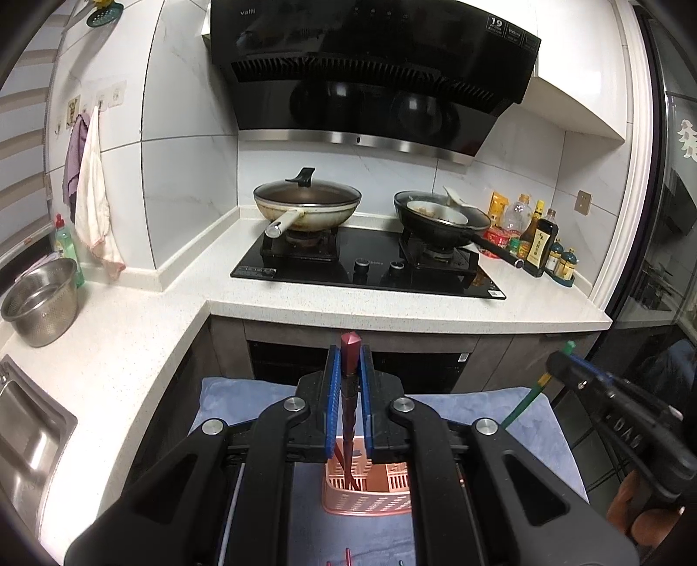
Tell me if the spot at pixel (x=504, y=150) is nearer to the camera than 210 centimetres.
yep
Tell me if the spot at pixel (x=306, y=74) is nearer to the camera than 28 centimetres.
nope
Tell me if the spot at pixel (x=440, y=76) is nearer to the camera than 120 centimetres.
yep
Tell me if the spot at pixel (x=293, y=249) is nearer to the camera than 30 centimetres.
nope
